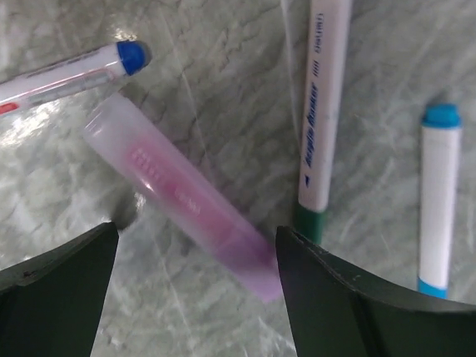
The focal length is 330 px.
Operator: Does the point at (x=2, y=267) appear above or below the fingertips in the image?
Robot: below
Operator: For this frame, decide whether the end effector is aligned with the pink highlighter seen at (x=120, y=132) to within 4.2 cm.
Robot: nope
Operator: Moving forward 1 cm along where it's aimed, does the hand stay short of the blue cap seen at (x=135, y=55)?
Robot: yep
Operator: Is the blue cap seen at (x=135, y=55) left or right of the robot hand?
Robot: left
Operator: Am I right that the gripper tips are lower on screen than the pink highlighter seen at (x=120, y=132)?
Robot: yep
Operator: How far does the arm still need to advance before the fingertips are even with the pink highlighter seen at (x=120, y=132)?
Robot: 14 mm
